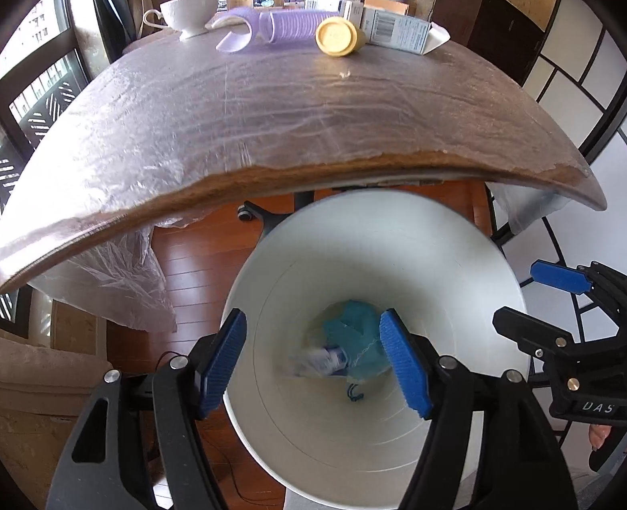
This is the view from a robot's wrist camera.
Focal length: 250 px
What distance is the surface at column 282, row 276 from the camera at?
224 millimetres
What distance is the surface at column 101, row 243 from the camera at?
82 millimetres
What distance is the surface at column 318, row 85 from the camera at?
122 millimetres
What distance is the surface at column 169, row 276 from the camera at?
906 millimetres
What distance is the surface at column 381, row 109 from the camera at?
113 millimetres
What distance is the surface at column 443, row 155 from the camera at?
100 millimetres
